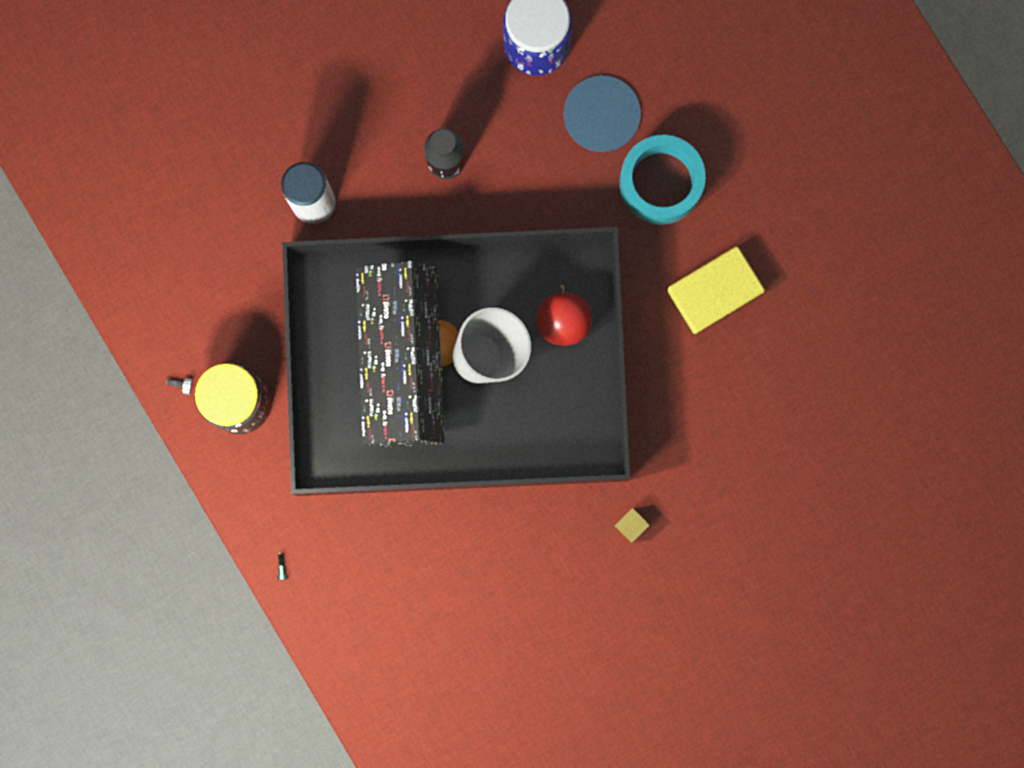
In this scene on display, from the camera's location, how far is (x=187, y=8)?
2.727 m

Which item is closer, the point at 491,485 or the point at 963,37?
the point at 491,485

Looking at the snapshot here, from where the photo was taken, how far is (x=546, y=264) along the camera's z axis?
269.3cm

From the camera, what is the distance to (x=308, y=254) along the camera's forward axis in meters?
2.696

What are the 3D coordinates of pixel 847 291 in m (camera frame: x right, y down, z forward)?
(0.410, -0.113, 2.691)

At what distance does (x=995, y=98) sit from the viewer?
3.584 m

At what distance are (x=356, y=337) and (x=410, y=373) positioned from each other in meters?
0.158

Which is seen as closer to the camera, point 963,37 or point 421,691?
point 421,691

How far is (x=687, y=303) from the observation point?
2.663 meters

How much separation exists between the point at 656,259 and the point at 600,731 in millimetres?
576

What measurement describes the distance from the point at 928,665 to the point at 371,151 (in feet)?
3.022

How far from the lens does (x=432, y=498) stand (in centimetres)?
267.1

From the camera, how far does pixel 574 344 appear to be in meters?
2.684

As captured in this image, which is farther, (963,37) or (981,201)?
(963,37)

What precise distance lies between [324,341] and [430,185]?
232 mm

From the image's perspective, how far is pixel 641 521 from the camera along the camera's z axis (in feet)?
8.657

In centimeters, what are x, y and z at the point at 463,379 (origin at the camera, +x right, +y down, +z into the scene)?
(-5.9, -0.5, 268.1)
